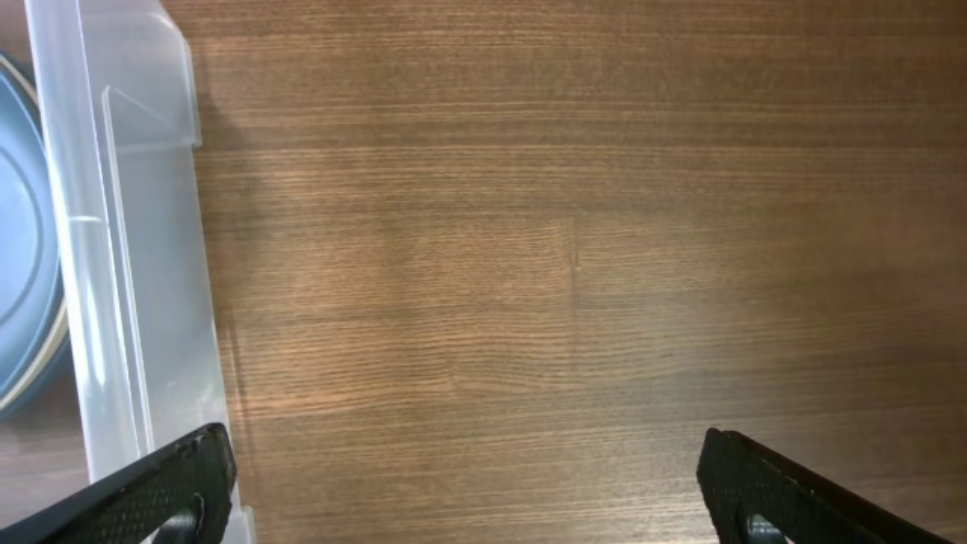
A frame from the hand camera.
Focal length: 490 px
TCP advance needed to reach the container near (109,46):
11 centimetres
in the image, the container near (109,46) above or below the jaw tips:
Above
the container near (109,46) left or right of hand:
Left
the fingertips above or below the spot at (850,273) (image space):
Below
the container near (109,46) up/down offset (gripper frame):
7 centimetres up
